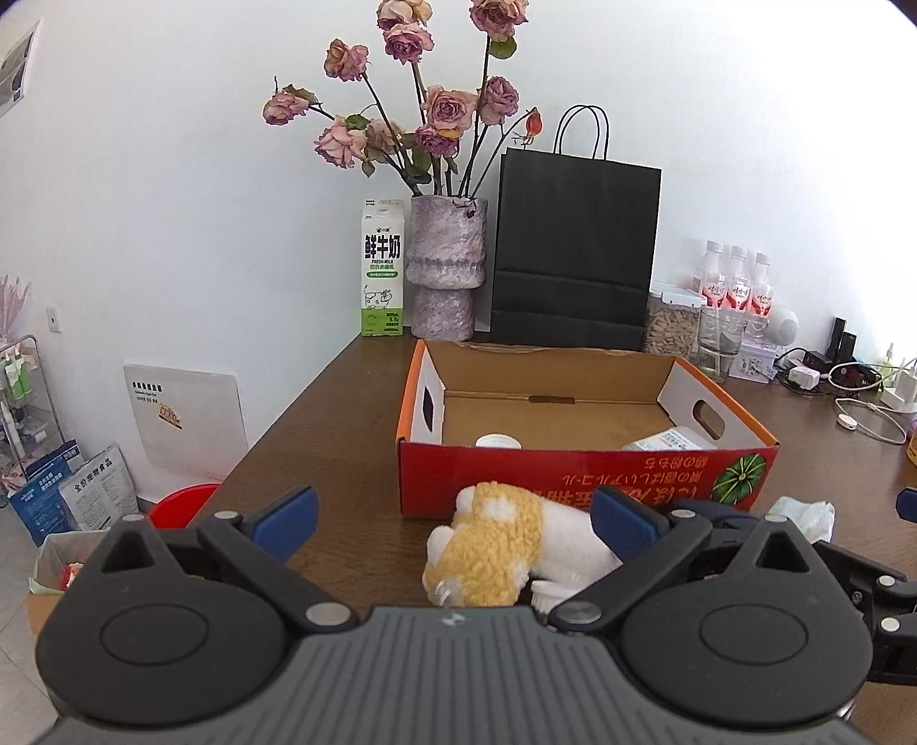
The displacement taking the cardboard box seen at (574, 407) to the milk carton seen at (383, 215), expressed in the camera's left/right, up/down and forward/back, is 26cm left, 30cm up and 15cm forward.
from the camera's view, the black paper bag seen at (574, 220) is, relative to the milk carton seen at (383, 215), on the right.
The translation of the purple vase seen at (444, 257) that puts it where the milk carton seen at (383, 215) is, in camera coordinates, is 10cm left, 8cm up and 1cm forward.
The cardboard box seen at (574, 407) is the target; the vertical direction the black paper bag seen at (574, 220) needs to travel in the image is down.
